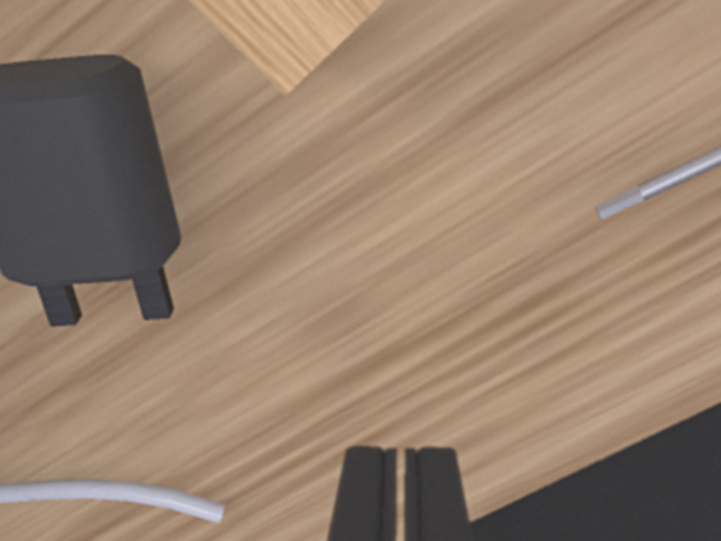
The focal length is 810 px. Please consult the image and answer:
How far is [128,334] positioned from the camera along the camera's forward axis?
0.679 ft

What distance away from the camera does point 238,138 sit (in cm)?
17.9

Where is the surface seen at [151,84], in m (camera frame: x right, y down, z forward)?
(-0.045, -0.040, 0.174)

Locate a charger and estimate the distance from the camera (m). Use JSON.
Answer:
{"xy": [66, 177], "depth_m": 0.160}

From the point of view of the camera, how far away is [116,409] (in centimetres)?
21.9

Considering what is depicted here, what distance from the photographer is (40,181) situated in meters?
0.16

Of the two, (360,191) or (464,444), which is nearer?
(360,191)

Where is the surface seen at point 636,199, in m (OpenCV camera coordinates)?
(0.059, -0.015, 0.171)

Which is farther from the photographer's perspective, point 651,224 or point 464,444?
point 464,444

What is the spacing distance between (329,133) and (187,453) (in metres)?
0.10

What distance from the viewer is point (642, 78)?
6.60 inches

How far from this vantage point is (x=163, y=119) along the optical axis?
0.584 feet

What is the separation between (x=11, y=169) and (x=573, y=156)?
0.12m

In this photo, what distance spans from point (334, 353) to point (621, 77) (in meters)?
0.10

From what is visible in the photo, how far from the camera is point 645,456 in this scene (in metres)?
0.69

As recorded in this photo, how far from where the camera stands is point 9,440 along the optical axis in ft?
0.74
